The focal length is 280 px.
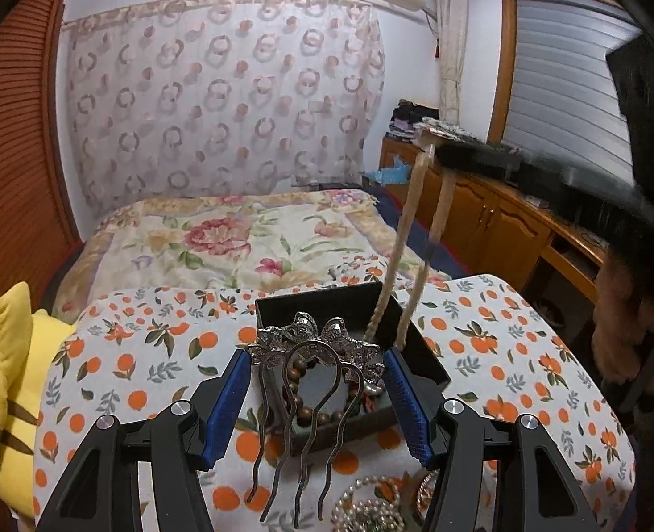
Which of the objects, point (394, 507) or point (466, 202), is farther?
point (466, 202)

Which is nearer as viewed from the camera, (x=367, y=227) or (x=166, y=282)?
(x=166, y=282)

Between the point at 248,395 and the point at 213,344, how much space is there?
0.230ft

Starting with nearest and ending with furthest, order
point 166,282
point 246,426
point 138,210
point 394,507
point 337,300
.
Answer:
point 394,507 < point 246,426 < point 337,300 < point 166,282 < point 138,210

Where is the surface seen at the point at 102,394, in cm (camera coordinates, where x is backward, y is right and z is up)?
(-17.5, -21.6, -11.9)

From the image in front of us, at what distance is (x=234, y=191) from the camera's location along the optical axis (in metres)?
1.916

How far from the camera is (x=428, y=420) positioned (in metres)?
0.070

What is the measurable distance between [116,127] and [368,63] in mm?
1842

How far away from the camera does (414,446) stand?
71 mm

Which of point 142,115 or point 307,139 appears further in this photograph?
point 307,139

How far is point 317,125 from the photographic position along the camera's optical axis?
6.047ft

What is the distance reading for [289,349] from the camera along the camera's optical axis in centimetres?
12.6

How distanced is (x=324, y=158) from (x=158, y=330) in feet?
6.482

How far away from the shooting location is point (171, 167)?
5.270 ft

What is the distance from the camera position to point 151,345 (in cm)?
23.7

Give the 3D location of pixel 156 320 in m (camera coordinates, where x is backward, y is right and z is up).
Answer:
(-0.477, -0.350, -0.107)

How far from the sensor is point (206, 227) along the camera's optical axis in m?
1.021

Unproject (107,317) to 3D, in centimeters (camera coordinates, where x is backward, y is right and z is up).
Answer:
(-36.2, -38.5, -8.3)

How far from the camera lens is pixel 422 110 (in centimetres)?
177.7

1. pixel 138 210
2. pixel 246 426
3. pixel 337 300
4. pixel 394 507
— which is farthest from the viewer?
pixel 138 210

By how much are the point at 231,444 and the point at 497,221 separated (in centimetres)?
153.6

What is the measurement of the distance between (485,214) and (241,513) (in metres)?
1.611

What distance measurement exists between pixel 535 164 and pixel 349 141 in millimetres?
2118
